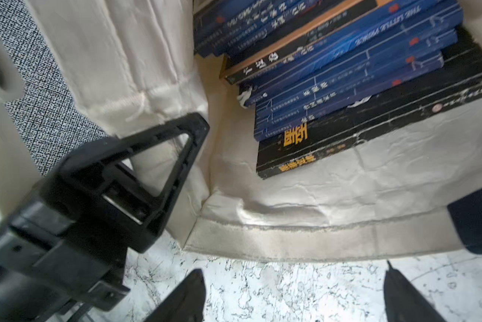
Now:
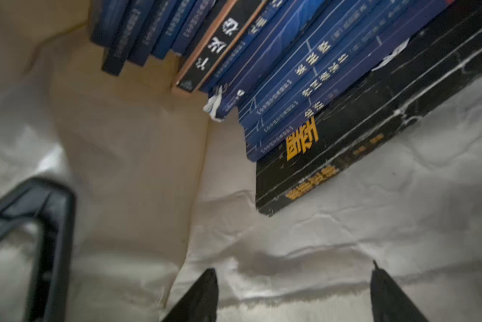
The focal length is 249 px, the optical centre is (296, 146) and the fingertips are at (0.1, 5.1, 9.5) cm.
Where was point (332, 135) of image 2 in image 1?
[316, 138]
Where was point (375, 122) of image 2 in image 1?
[342, 137]
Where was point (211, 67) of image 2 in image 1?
[251, 74]
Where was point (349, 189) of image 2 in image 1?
[319, 173]
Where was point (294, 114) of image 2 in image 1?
[294, 118]
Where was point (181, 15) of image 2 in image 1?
[242, 37]
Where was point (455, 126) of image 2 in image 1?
[383, 150]
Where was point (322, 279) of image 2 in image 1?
[294, 220]
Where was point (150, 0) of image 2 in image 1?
[230, 27]
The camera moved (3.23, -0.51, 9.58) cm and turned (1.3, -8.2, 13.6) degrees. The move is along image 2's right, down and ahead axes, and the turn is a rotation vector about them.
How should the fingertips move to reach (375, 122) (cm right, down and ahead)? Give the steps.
Same point in image 1: (342, 137)
Lens distortion: small
Corrected for the turn = (342, 137) rotated by (-1.3, 8.2, -13.6) degrees = (377, 127)
Shift in y = 127 - 122 = 5 px, too small to triangulate
Estimated depth ~ 12.3 cm
Right of the camera = (x - centre x) * depth / focal length = (375 - 296) * 12.3 / 249 = 3.9 cm
Down from the camera = (y - centre y) * depth / focal length = (122 - 146) * 12.3 / 249 = -1.2 cm
Offset = (right, down, depth) - fingertips = (3.9, -1.2, 12.3) - (0.1, 5.1, 9.5) = (3.8, -6.3, 2.8) cm
Between the fingers? no
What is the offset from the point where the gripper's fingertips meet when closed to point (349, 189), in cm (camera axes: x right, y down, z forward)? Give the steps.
Same point in image 1: (319, 173)
Lens distortion: small
Corrected for the turn = (319, 173) rotated by (-1.3, 8.2, -13.6) degrees = (362, 169)
Shift in y = 169 - 189 = -20 px
Pixels from centre = 169 - 146 = 23 px
Depth = (focal length * move down - pixels from centre * move ahead) / shift = (249 * (-0.51) - 23 * 9.58) / (-20) = (-126.99 - 220.34) / (-20) = -347.33 / (-20) = 17.4 cm
Right of the camera ~ 3.7 cm
Down from the camera ~ 2.8 cm
Offset = (right, down, depth) - fingertips = (3.7, 2.8, 17.4) - (0.1, 5.1, 9.5) = (3.6, -2.3, 7.9) cm
Between the fingers? no
